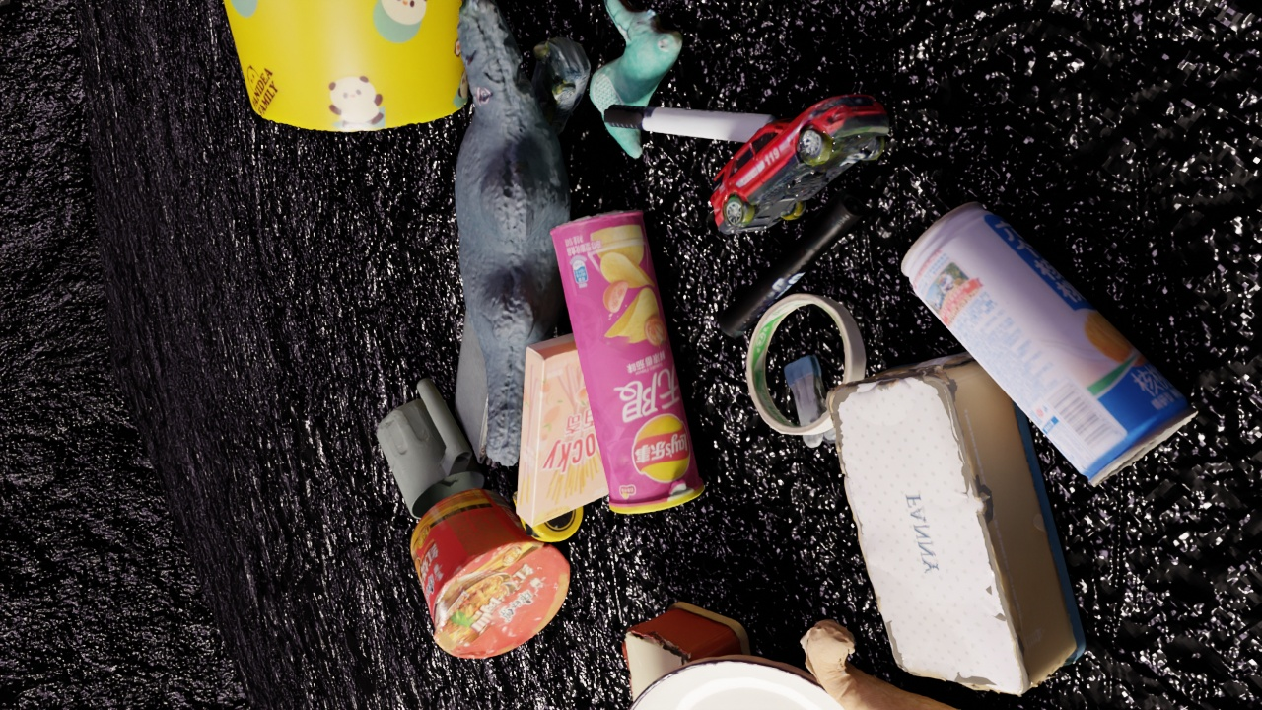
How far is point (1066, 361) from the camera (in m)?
0.392
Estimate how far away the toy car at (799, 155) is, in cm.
51.1
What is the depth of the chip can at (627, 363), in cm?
65.9
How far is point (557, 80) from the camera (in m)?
0.669
